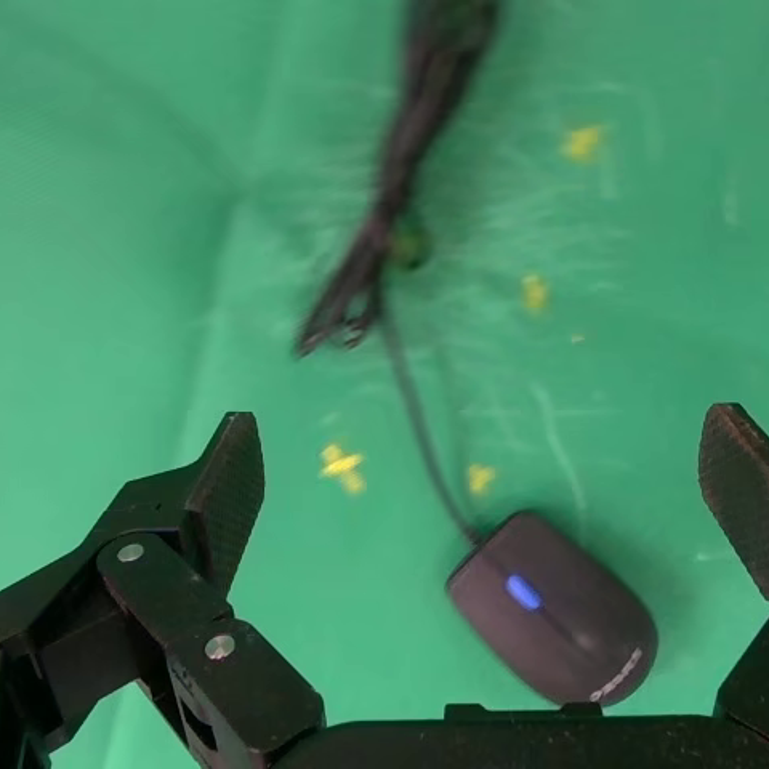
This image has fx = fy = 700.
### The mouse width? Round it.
2 in.

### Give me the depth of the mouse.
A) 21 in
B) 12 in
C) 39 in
B

